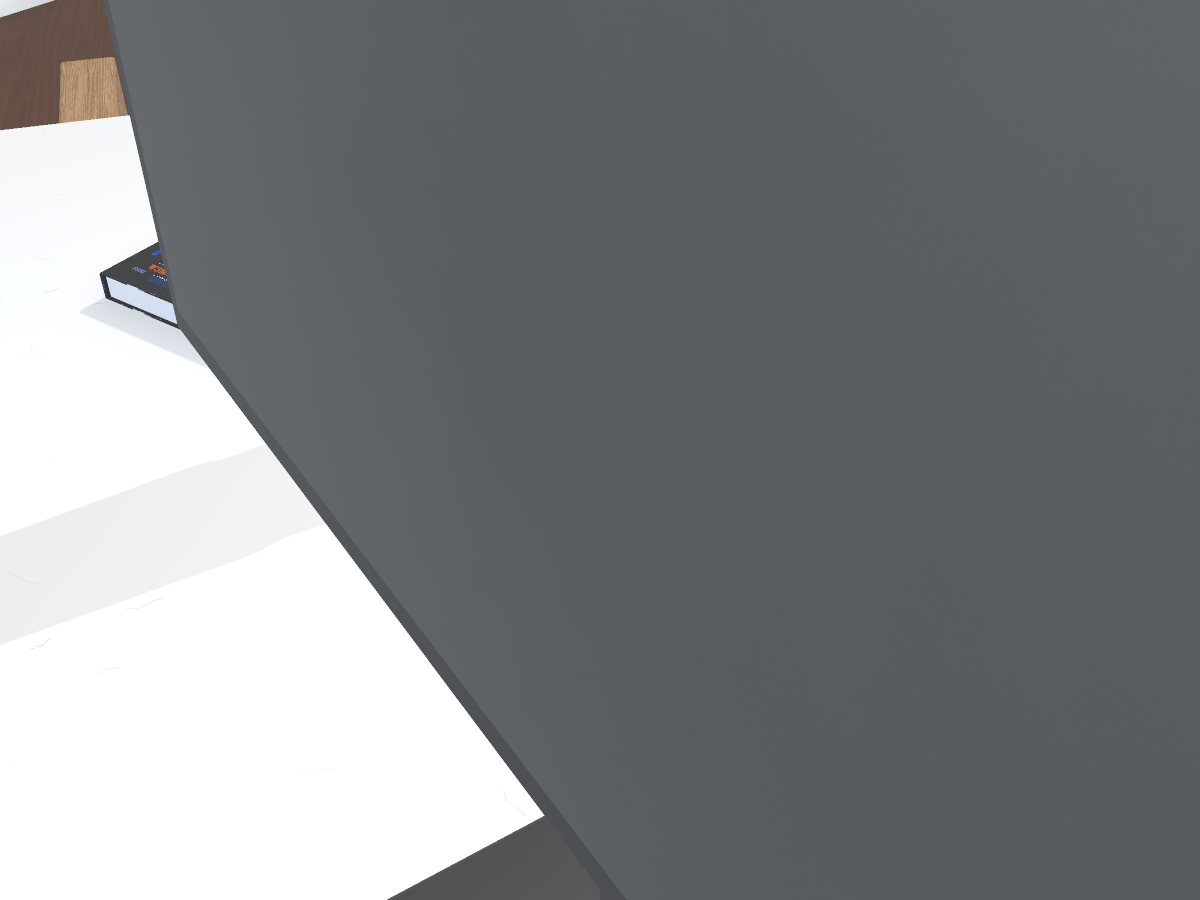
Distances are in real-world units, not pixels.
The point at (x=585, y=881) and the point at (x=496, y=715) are 132mm apart.
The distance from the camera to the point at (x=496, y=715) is 333mm.
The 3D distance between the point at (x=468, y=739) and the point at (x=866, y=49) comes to 395mm.
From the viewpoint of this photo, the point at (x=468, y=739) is 499mm away.
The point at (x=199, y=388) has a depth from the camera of 679mm.
